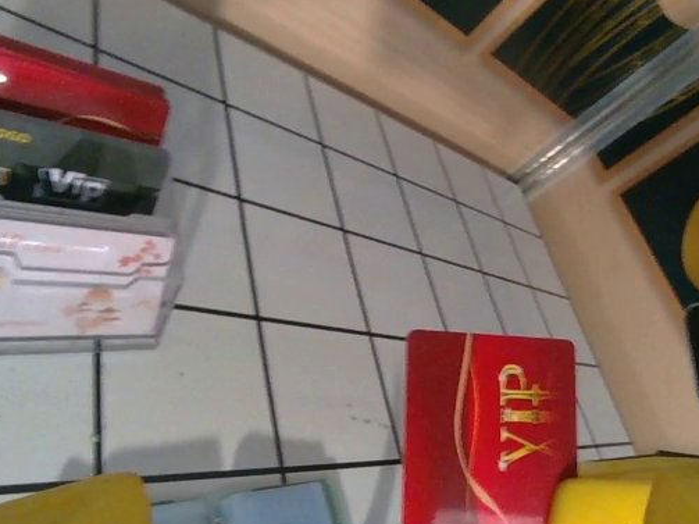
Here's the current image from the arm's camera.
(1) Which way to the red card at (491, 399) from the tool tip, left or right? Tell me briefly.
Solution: The lateral correction needed for the red card at (491, 399) is to the right.
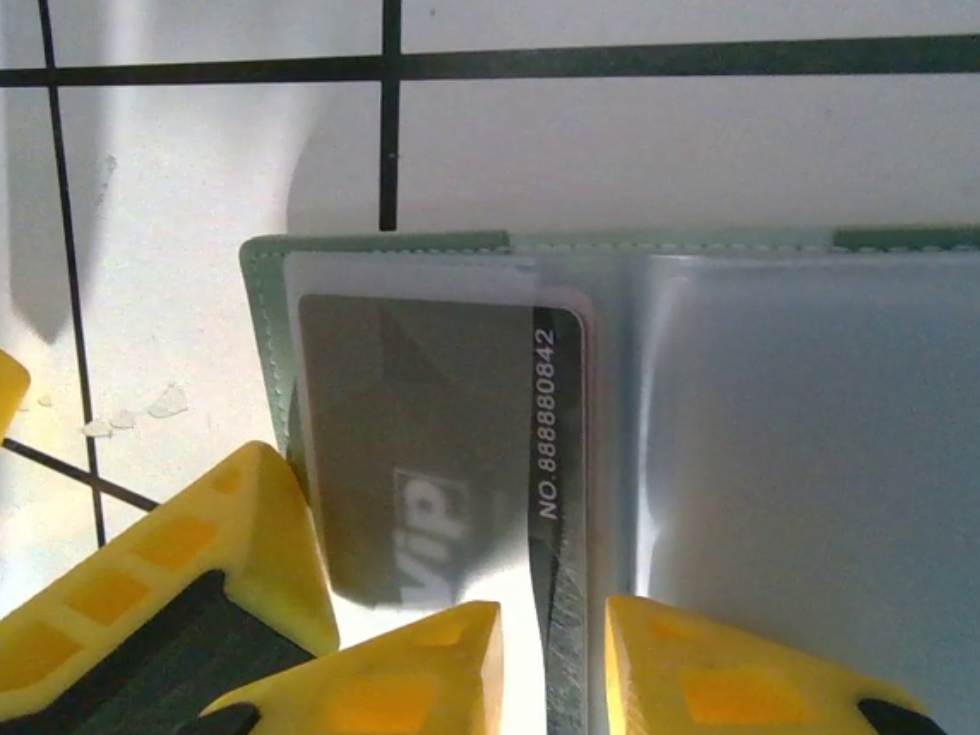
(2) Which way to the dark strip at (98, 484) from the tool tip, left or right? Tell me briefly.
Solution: The lateral correction needed for the dark strip at (98, 484) is to the left.
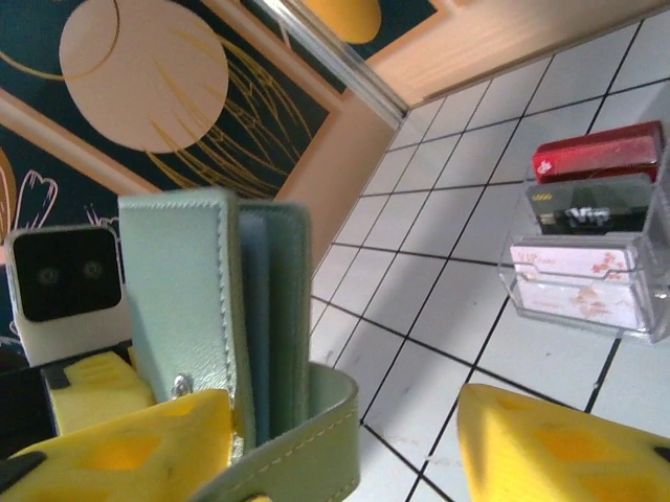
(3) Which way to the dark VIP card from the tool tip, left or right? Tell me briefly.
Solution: The lateral correction needed for the dark VIP card is to the right.
